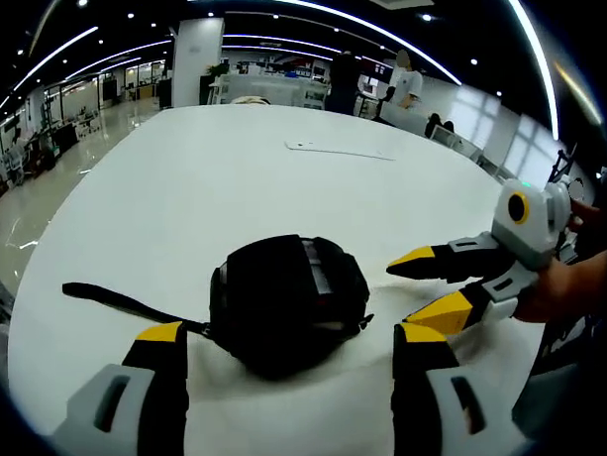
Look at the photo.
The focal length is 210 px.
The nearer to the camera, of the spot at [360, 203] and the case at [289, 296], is the case at [289, 296].
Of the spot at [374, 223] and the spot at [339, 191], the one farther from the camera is the spot at [339, 191].
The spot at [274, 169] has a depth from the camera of 329 mm.
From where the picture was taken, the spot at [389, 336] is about 148 mm away.
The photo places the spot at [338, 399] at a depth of 105 mm.
